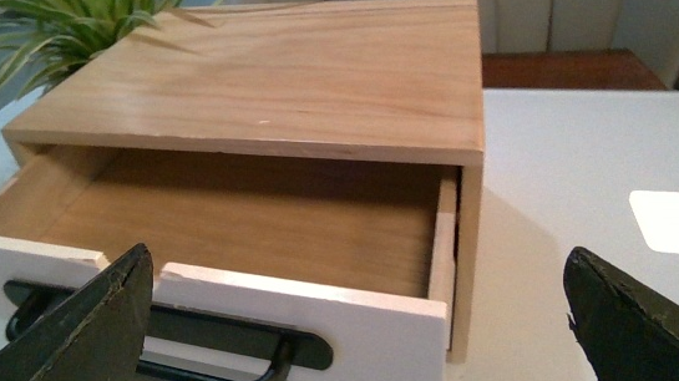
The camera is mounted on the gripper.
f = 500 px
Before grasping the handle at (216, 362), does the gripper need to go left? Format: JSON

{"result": true}

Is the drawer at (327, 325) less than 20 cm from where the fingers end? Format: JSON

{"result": true}

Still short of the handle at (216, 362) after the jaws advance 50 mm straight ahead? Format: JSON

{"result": true}

